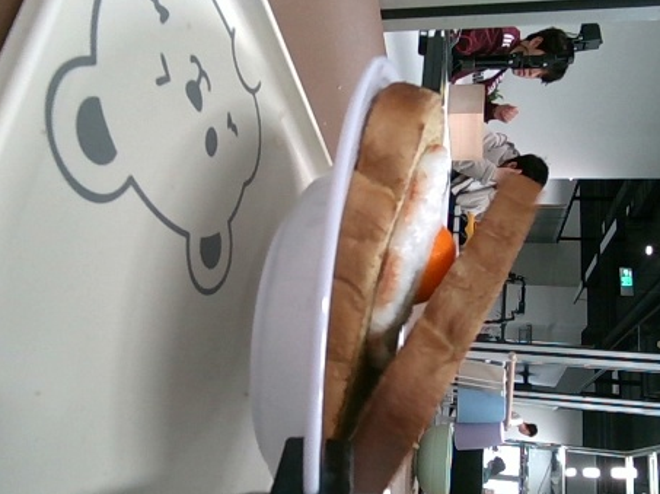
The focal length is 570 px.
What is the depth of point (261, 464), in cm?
26.4
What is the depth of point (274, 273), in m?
0.169
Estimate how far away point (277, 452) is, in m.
0.169
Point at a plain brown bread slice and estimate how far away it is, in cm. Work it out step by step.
Location: (411, 388)
Opposite edges: (417, 321), (468, 349)
Size in pixels = sqrt((468 - 417)^2 + (349 - 321)^2) = 58 px
Real size ≈ 1.8 cm
Distance from the camera = focal length * real size / size in pixels = 570 * 1.8 / 58 = 17.7 cm
